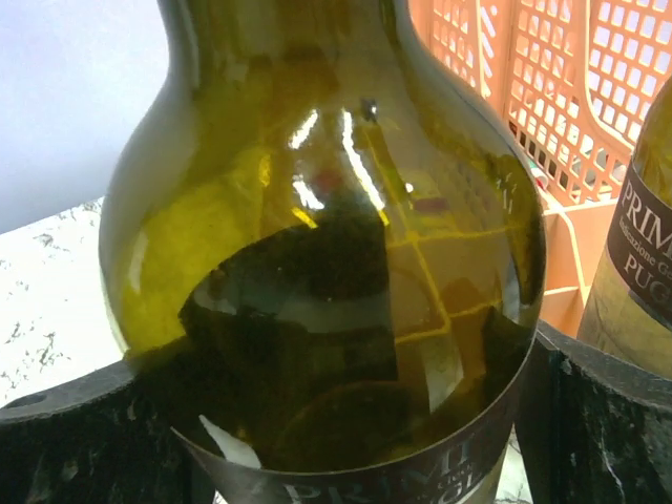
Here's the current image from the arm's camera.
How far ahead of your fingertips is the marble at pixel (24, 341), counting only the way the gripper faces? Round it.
Close to 7 cm.
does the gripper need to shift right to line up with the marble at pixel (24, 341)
no
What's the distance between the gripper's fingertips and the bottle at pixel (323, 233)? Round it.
The fingertips are 9 cm from the bottle at pixel (323, 233).
